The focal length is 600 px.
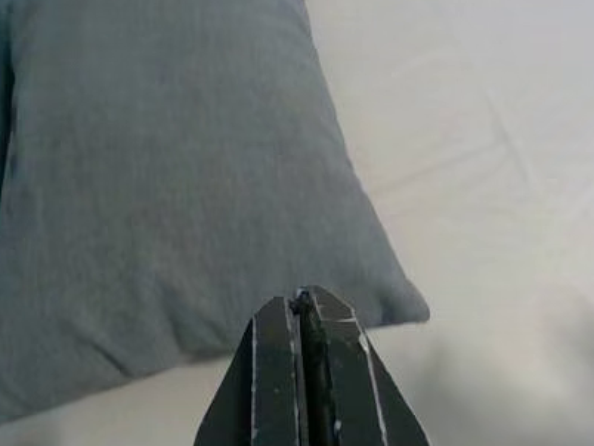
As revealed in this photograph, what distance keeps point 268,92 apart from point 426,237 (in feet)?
0.53

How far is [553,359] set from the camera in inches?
15.50

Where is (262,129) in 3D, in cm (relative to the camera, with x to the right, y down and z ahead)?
(-2.1, -5.5, 36.2)

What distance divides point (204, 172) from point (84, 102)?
0.10 metres

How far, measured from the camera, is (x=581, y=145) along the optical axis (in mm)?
482

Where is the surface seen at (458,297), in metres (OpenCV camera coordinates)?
(0.110, 0.052, 0.423)

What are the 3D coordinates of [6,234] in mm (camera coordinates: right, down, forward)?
(-182, 7, 371)

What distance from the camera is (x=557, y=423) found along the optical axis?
1.224 ft

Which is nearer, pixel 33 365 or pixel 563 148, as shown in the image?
pixel 33 365

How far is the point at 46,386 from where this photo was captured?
34.8 centimetres

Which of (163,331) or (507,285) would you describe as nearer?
(163,331)

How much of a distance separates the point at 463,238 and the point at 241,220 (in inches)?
7.41

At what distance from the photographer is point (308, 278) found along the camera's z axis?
12.81 inches

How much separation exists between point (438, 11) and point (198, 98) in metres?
0.31

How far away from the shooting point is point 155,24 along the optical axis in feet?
1.40

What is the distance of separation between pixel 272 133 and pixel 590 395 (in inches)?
9.83

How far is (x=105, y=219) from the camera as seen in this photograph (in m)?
0.35

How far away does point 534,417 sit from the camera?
37.6 centimetres

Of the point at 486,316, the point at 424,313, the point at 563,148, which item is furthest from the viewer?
the point at 563,148

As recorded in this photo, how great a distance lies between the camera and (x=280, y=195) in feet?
1.11

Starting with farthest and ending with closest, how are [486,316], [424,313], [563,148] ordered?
[563,148]
[486,316]
[424,313]

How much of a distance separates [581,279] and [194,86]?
0.939ft

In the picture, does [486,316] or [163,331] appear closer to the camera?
[163,331]
